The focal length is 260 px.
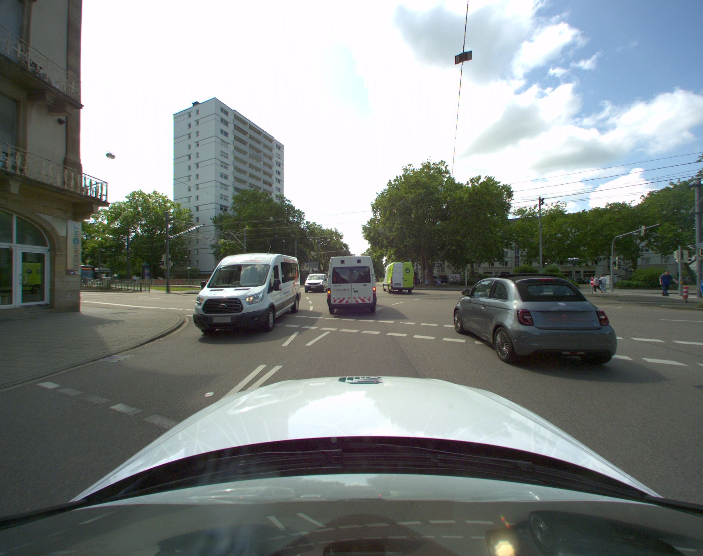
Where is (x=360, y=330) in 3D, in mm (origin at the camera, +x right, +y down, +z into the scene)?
(108, 1490, 7368)

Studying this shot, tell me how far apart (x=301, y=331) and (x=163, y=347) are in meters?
3.28

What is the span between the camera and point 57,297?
10343 mm

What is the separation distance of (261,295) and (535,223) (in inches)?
2717

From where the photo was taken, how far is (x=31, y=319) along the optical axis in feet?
29.0

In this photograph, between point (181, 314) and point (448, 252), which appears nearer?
point (181, 314)

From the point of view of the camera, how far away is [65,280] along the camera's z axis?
10660 millimetres

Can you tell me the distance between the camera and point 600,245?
190 feet

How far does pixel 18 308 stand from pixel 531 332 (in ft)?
50.4

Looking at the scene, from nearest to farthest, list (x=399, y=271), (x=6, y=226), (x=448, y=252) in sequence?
1. (x=6, y=226)
2. (x=399, y=271)
3. (x=448, y=252)

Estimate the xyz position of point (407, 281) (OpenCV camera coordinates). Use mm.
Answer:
(4106, 371, 21100)

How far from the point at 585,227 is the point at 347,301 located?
6902 cm

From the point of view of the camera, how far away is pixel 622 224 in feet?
164

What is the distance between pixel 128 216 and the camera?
190 ft

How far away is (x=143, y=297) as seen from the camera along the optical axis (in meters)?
21.1

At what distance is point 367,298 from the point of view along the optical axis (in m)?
10.2

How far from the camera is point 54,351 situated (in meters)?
5.70

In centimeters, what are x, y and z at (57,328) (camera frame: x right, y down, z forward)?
(-869, 150, 764)

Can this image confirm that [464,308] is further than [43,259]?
No

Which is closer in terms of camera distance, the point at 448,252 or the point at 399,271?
the point at 399,271

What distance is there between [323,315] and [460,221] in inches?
1295

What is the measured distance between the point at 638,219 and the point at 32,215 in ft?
281

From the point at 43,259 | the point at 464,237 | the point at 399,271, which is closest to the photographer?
the point at 43,259
